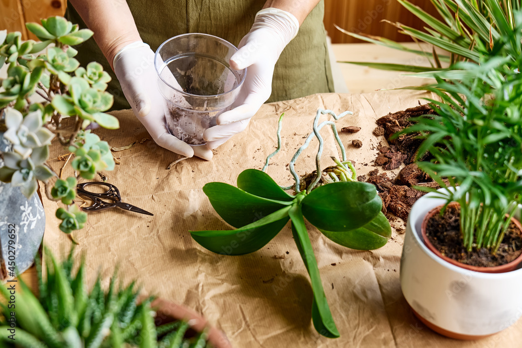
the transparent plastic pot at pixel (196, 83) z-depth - 74.6 cm
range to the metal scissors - 65.4 cm
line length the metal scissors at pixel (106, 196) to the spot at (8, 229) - 12.9 cm
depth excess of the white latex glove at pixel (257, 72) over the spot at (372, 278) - 15.3 cm
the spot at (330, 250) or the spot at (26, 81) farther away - The spot at (330, 250)
